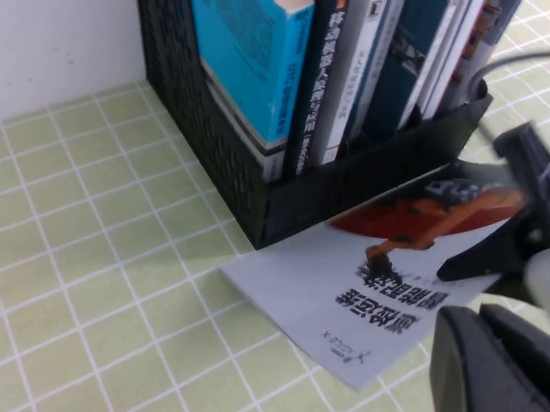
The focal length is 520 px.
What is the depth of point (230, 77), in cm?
39.7
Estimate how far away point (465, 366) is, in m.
0.089
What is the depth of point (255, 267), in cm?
47.3
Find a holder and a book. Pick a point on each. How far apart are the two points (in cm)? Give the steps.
Holder: at (271, 212), depth ≈ 43.8 cm
Book: at (329, 15), depth ≈ 29.7 cm
Difference across the image ≈ 11.7 cm
Depth difference = 43.8 - 29.7 = 14.1 cm
Straight-line distance = √(difference across the image² + depth difference²) = √(11.7² + 14.1²) = 18.3 cm
